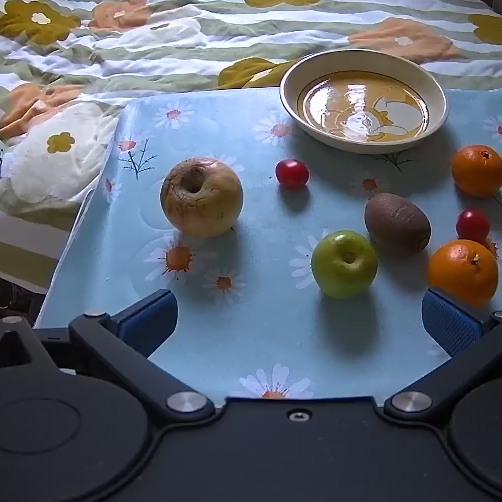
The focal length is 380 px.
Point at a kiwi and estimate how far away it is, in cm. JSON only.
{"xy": [397, 223], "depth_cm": 30.9}
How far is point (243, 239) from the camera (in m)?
0.343
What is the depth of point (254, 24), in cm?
98.3
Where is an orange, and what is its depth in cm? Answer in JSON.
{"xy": [462, 267], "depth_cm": 26.6}
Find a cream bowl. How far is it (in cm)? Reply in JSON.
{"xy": [320, 65], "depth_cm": 48.2}
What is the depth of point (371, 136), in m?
0.415
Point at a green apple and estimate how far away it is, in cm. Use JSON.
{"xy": [343, 258], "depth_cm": 28.1}
